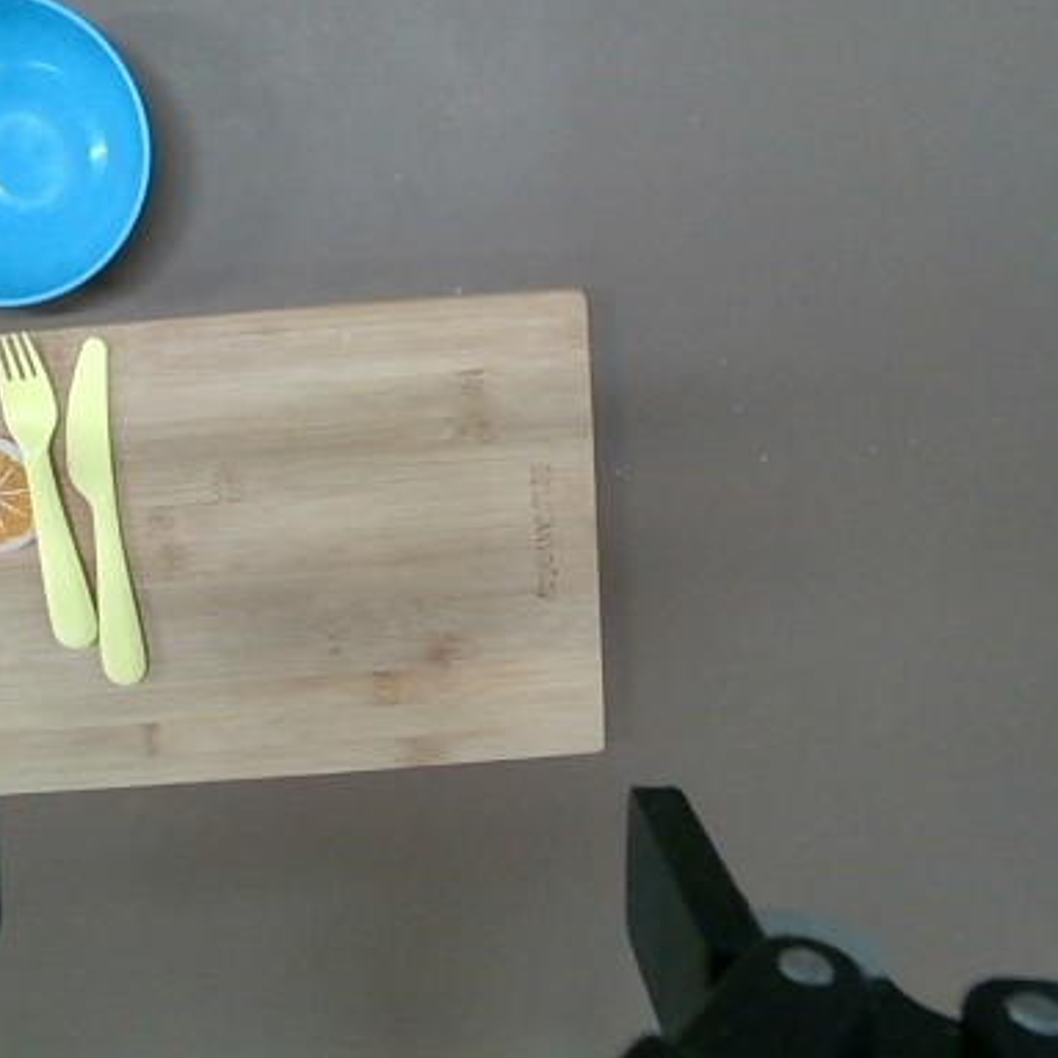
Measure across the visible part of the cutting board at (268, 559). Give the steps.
True size ≈ 23.6 cm
Endpoints: (250, 315), (284, 776)
Size in the image = √((284 - 250)² + (776 - 315)²) = 462 px
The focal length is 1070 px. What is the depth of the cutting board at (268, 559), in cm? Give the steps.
Depth = focal length · true size / size in the image = 1070 · 23.6 / 462 = 54.7 cm
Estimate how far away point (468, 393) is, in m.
0.52
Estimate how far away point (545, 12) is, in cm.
50.2
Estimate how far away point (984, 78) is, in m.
0.51
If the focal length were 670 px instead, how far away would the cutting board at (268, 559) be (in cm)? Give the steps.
Depth = focal length · true size / size in the image = 670 · 23.6 / 462 = 34.2 cm
